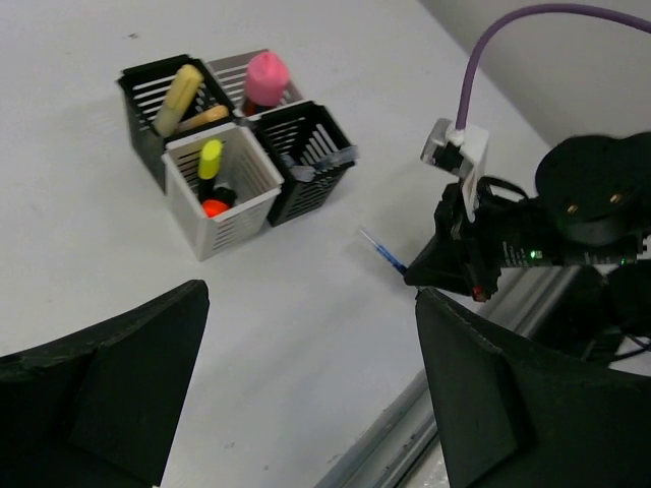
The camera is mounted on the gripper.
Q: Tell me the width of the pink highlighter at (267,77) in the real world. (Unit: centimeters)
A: ~3.9 centimeters.
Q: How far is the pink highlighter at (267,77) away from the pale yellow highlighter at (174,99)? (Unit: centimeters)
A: ~9.6 centimeters.
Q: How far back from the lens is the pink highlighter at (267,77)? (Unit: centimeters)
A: ~38.8 centimeters.
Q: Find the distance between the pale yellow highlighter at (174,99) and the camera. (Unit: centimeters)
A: ~39.8 centimeters.
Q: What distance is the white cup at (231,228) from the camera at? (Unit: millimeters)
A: ~388 millimeters.
